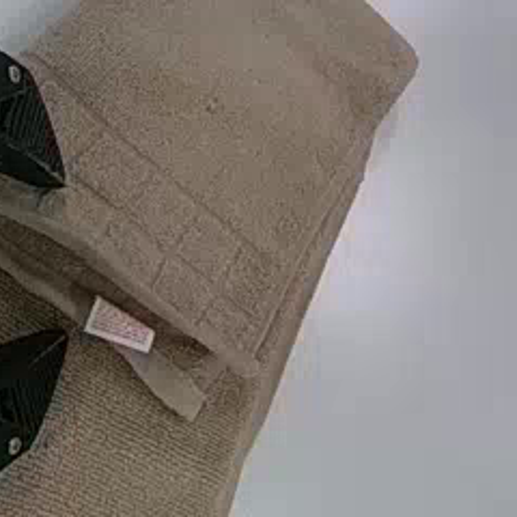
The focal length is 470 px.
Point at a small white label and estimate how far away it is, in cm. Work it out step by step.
Location: (121, 326)
Edges: (91, 313), (153, 338)
Apparent span = sqrt((153 - 91)^2 + (338 - 313)^2) = 67 px
Physical span: about 2.7 cm
Distance from the camera = focal length * physical span / apparent span = 470 * 2.7 / 67 = 18.9 cm
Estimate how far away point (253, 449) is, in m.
0.23
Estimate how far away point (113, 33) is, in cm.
22.1
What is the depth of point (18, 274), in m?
0.18
